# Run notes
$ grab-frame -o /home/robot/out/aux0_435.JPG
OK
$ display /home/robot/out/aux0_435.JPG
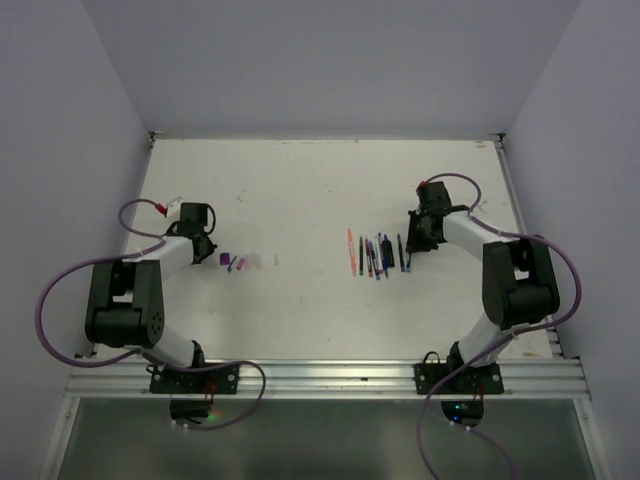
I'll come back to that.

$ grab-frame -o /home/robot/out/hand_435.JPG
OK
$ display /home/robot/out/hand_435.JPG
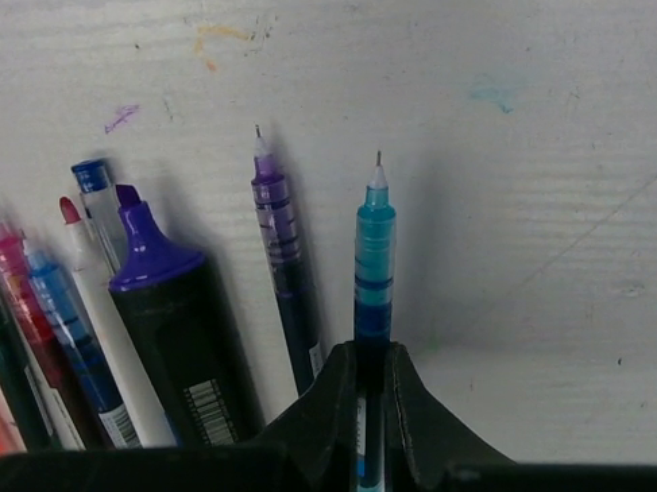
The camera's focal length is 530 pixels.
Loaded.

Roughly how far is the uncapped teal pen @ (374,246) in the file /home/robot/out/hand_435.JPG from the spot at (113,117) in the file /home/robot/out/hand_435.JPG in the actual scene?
8.2 cm.
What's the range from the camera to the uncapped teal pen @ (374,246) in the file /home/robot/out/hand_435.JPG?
12.3 cm.
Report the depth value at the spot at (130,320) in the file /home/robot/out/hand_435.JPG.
15.3 cm.
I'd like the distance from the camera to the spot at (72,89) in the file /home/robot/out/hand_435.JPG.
15.0 cm.
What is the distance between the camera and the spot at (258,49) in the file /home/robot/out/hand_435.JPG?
13.5 cm.
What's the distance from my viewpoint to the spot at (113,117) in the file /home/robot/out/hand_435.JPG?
15.1 cm.
